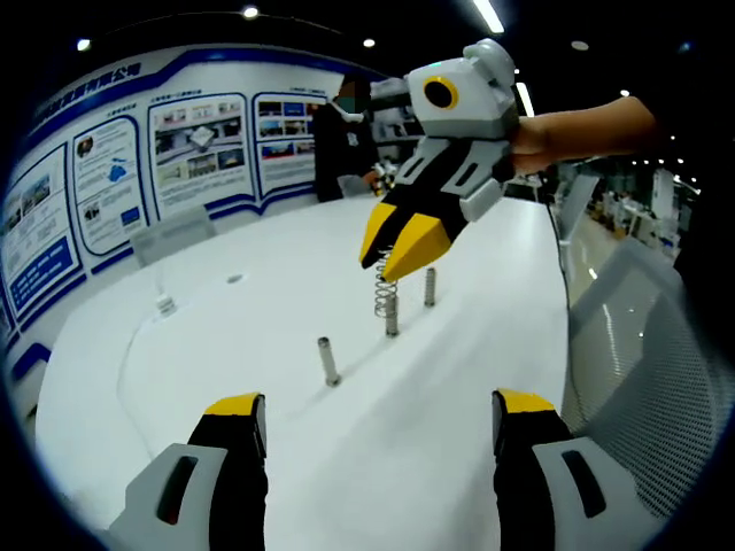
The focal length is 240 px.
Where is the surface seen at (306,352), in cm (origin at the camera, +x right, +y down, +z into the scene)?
(-8.3, 8.8, 27.9)

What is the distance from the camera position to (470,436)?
0.17 meters

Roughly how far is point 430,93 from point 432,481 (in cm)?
28.9

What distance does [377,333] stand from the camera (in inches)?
12.09

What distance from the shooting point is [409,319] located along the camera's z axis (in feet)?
1.07

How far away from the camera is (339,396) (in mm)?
221

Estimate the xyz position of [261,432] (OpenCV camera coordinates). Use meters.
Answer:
(-0.048, 0.064, 0.080)

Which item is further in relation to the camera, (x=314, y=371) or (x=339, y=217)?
(x=339, y=217)

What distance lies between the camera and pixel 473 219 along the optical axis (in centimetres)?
14.5

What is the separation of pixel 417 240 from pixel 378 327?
0.20 m

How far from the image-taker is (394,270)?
0.484 ft

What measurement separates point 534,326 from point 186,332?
1.761 ft

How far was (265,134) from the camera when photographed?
6.115 feet

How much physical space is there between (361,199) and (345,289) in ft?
3.49

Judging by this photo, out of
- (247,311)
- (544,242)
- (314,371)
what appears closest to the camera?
(314,371)

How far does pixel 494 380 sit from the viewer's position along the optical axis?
22.0cm

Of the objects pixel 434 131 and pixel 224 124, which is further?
pixel 224 124
